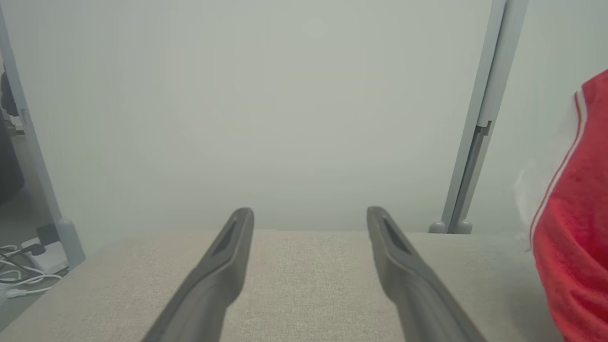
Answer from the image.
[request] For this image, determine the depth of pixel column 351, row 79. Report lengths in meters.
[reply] 0.618 m
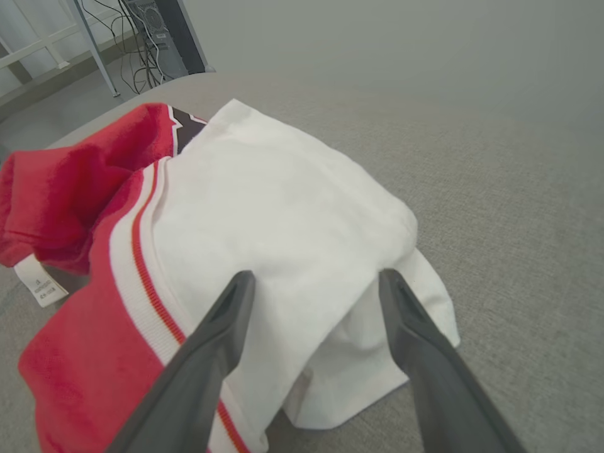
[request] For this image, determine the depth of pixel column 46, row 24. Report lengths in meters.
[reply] 1.986 m
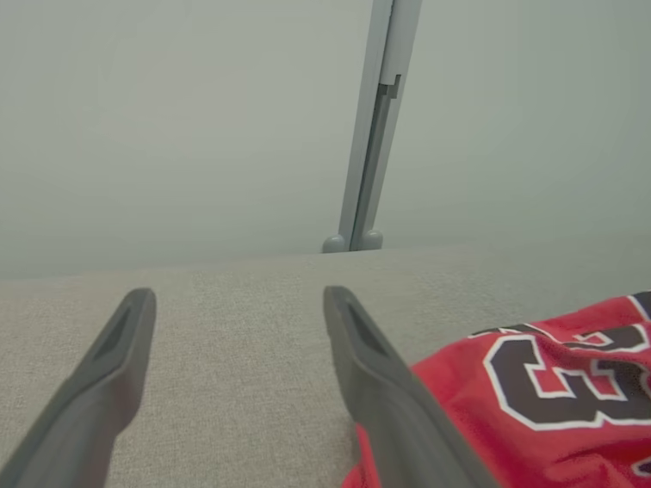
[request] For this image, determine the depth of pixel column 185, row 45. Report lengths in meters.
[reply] 0.539 m
